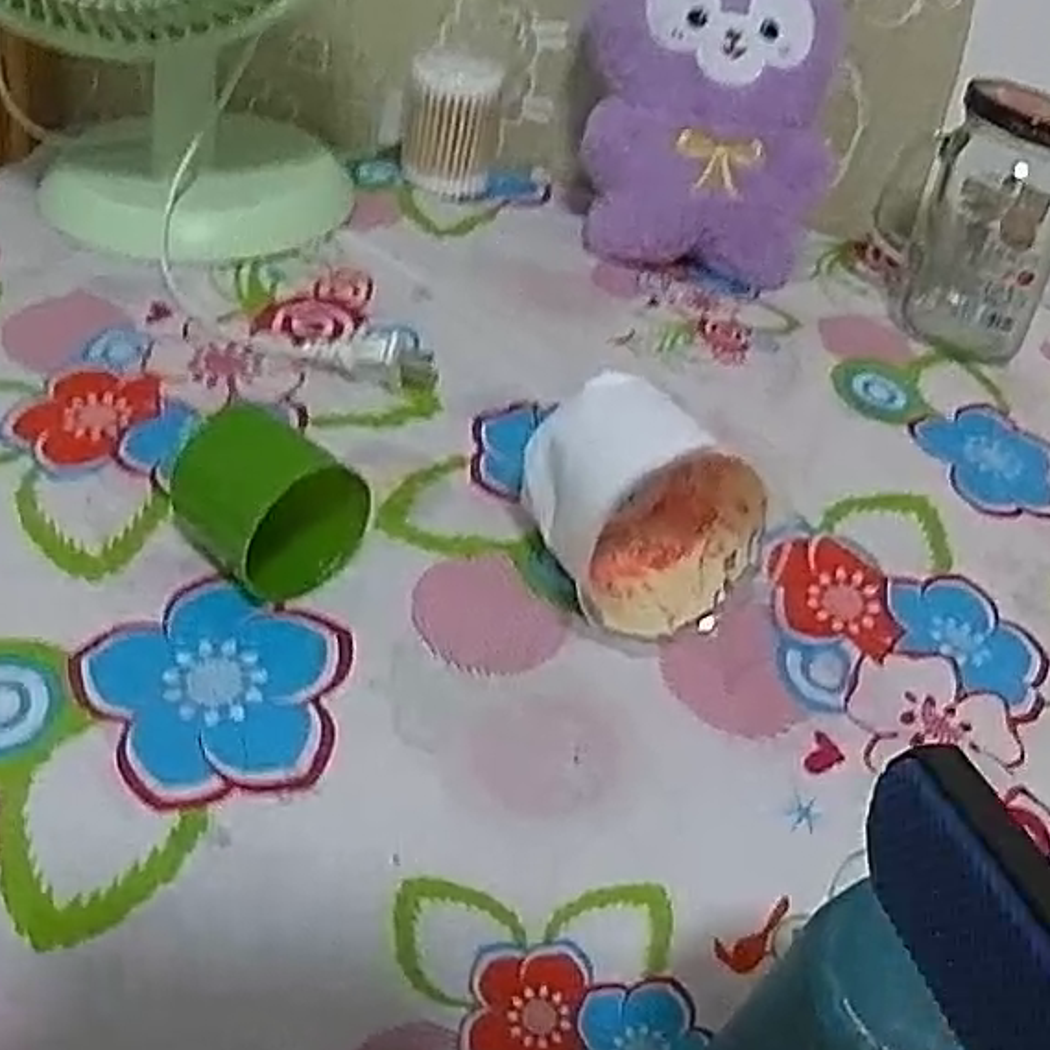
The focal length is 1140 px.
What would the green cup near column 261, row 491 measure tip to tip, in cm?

7.1 centimetres

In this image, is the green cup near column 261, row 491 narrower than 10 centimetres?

yes

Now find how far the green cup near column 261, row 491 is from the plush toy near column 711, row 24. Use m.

0.368 metres

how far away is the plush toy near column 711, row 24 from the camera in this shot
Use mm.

553 millimetres

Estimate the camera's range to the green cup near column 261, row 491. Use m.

0.350 metres

